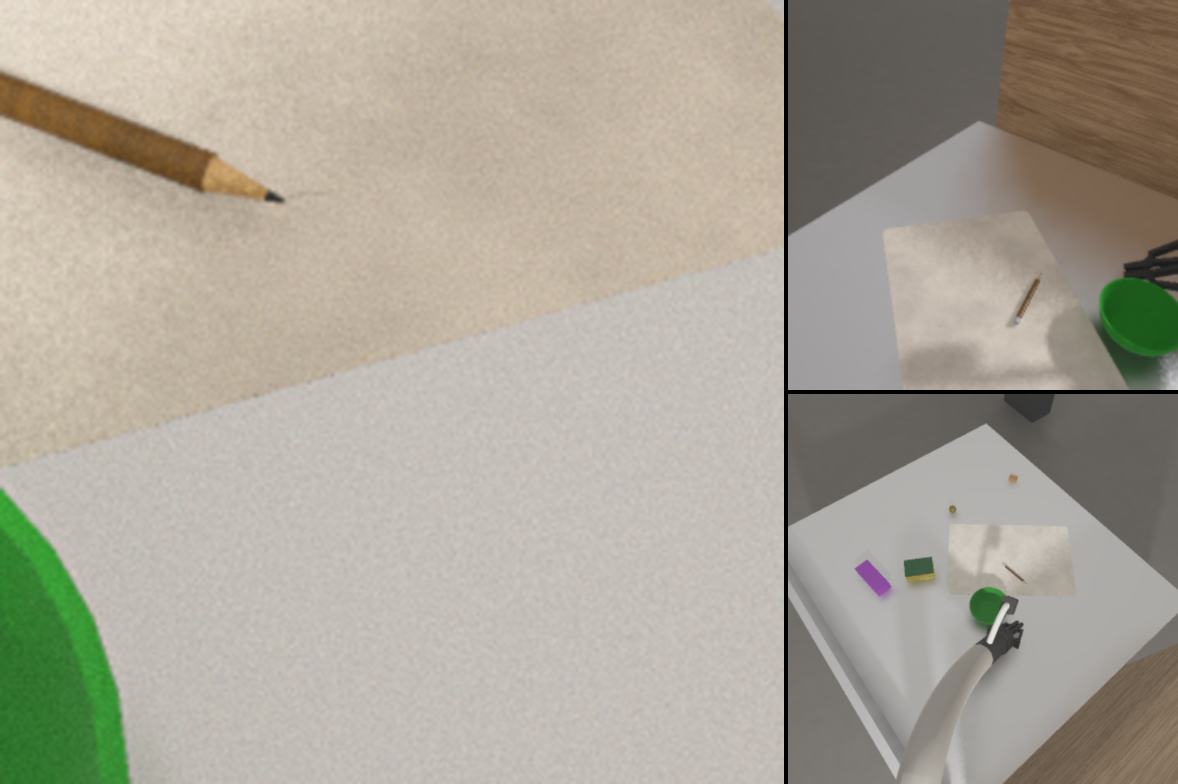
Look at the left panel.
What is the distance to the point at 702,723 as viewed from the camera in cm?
18.9

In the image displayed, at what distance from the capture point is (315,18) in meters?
0.268

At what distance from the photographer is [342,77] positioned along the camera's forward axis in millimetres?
259

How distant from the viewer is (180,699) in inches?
7.03

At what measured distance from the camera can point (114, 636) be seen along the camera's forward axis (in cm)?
18.2

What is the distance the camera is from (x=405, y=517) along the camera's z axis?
0.202 m

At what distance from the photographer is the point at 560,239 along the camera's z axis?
0.244m
